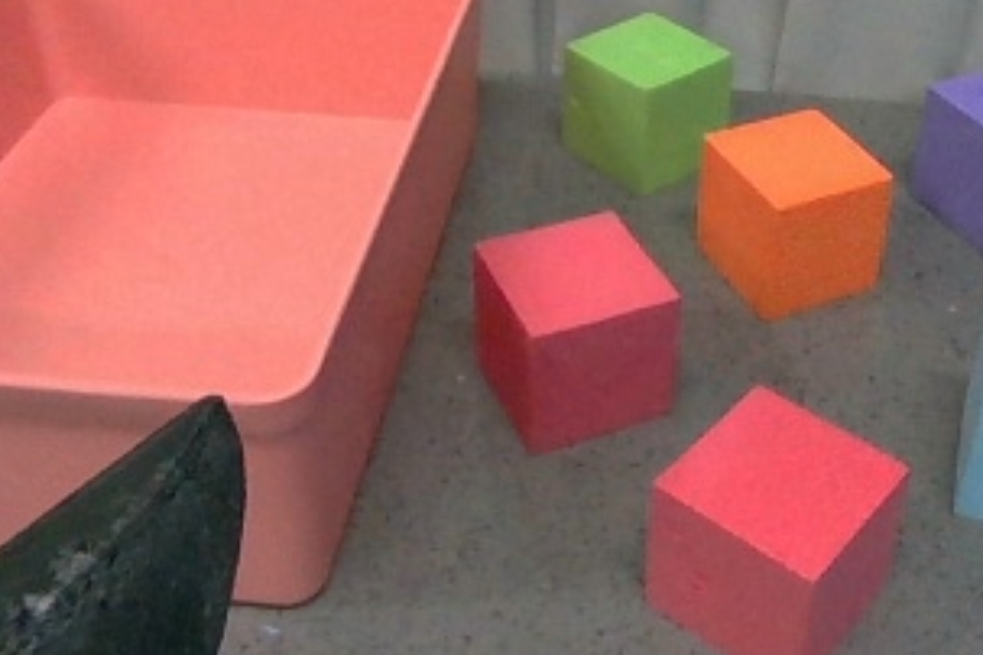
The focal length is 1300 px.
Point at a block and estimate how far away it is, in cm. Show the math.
Location: (773, 520)
Edges: (703, 637), (836, 430)
Size in pixels = √((836 - 703)² + (637 - 430)²) = 246 px
Physical size ≈ 7.9 cm
Depth = focal length · physical size / size in pixels = 1300 · 7.9 / 246 = 41.7 cm
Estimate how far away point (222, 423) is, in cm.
9.6
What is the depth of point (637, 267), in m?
0.490
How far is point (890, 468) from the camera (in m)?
0.413
